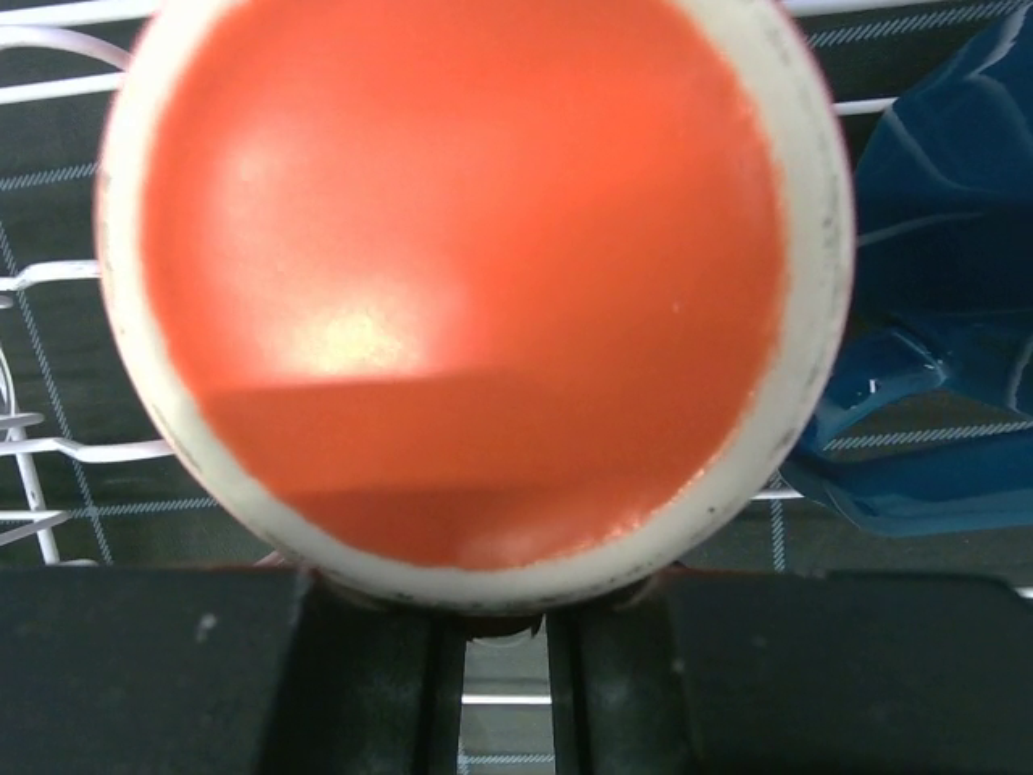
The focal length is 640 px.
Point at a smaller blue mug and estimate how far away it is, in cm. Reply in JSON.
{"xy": [945, 170], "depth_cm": 11.3}
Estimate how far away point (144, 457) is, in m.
0.201
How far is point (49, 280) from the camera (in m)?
0.188
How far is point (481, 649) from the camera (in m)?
0.204
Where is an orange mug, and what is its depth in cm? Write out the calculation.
Position in the image: (475, 281)
Edges: (107, 306), (844, 306)
Size in pixels = 844 − 107 = 737 px
Actual size ≈ 6.4 cm
Distance = focal length × actual size ÷ size in pixels = 640 × 6.4 ÷ 737 = 5.6 cm
